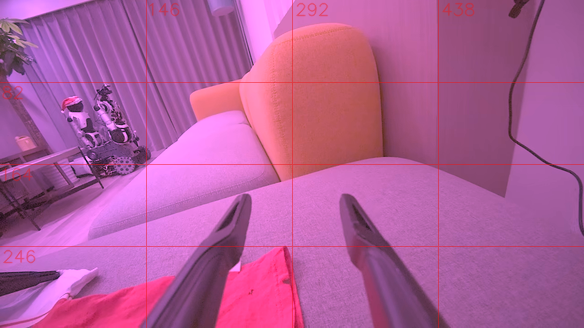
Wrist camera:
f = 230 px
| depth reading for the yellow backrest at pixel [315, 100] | 0.6m |
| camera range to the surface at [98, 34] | 2.8m |
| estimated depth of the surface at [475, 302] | 0.2m |
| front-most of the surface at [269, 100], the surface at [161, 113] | the surface at [269, 100] |
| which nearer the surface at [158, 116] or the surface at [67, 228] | the surface at [67, 228] |
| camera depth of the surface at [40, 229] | 1.6m |
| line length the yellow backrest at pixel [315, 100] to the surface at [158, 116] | 3.5m |
